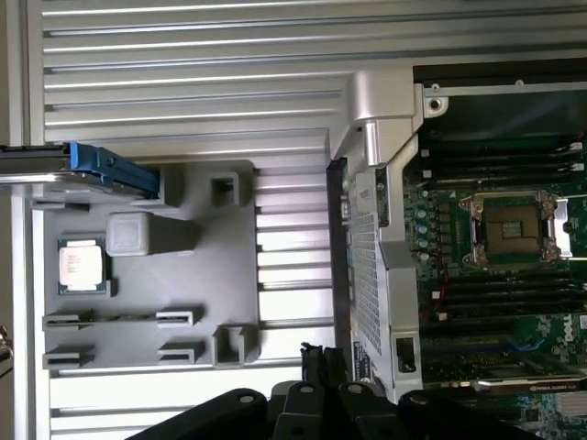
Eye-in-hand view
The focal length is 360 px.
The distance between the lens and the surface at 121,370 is 36.8 cm.
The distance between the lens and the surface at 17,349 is 36.9 cm.
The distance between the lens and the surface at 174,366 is 36.9 cm.
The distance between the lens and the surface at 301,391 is 10.5 cm.
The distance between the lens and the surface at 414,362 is 20.4 cm.
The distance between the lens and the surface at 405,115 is 21.1 cm.
